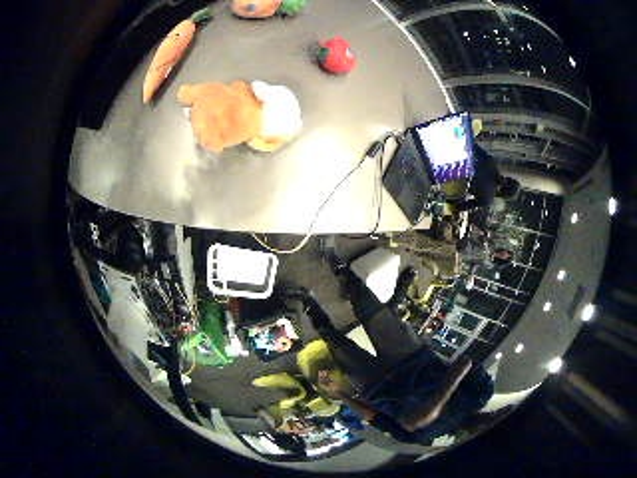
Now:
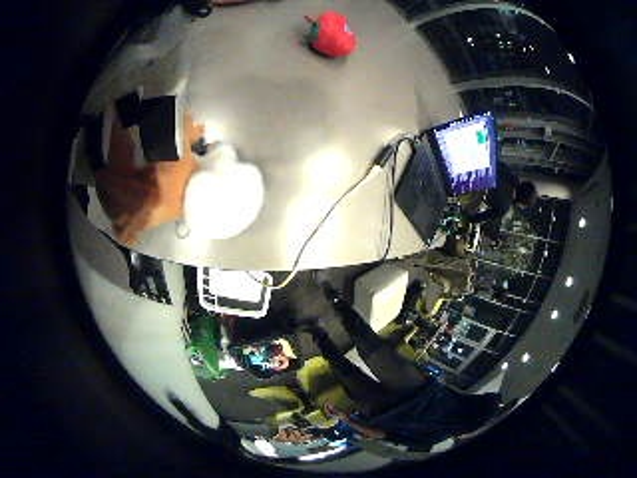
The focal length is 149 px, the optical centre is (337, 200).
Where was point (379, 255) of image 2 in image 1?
[370, 229]
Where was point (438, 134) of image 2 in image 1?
[420, 131]
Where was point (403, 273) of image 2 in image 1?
[395, 257]
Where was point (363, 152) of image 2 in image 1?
[357, 146]
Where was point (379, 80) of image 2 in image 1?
[371, 88]
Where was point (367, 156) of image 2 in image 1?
[360, 149]
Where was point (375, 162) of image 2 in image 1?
[366, 154]
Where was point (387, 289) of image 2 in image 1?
[380, 271]
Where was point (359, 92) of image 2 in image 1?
[355, 100]
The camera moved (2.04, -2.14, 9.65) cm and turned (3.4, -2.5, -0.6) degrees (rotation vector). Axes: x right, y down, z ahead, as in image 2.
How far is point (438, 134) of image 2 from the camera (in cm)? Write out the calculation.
In image 1: (420, 131)
Lens distortion: too large to triangulate
Depth ≈ 37.6 cm
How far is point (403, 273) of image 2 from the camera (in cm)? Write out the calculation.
In image 1: (395, 257)
Lens distortion: too large to triangulate
Depth ≈ 117.2 cm
